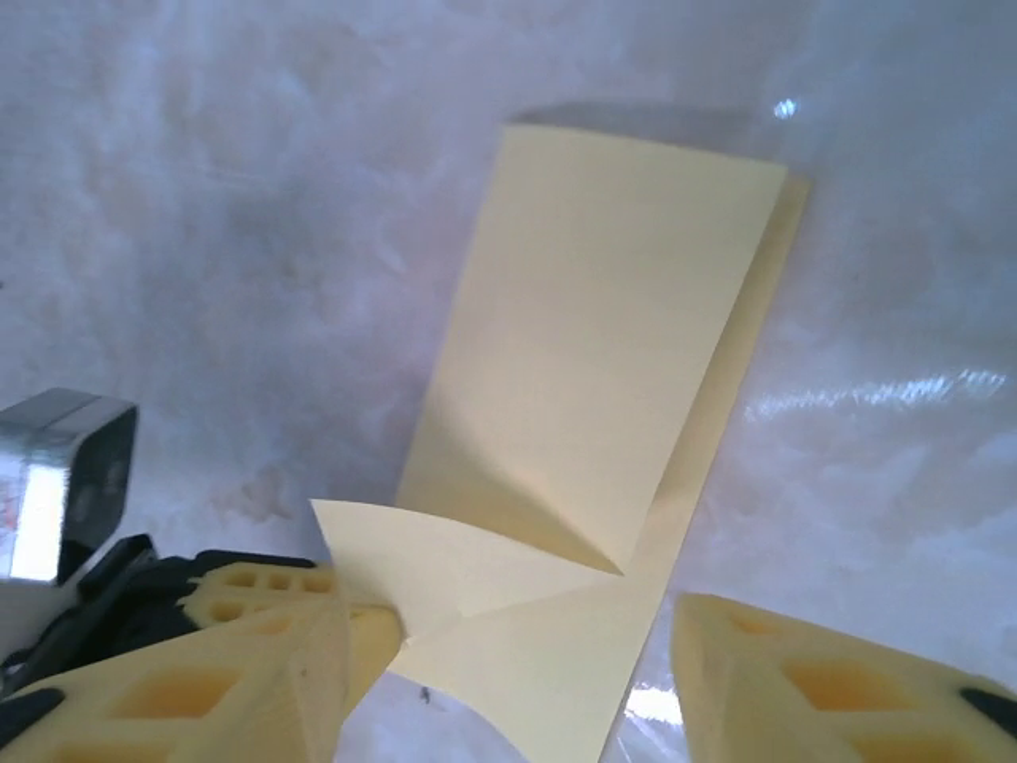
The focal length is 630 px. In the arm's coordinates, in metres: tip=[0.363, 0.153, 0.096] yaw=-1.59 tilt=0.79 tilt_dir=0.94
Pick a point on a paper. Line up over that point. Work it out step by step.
Paper: at (595, 356)
Where the gripper would land: (722, 519)
Error right in the picture: about -0.037 m
Error up in the picture: about 0.041 m
Picture right, in the arm's axes = (cos(yaw), sin(yaw)) = (cos(-1.59), sin(-1.59)) = (-0.019, -1.000)
Picture up, in the arm's axes = (-sin(yaw), cos(yaw)) = (1.000, -0.019)
Move = error right * picture right + error up * picture up = -0.037 * (-0.019, -1.000) + 0.041 * (1.000, -0.019) = (0.042, 0.036) m
Target = tip + move = (0.363, 0.153) + (0.042, 0.036) = (0.405, 0.189) m
Distance to move = sqrt(0.042^2 + 0.036^2) = 0.055 m
Lined up to begin with (within 0.02 m)? 0.055 >= 0.02, so no
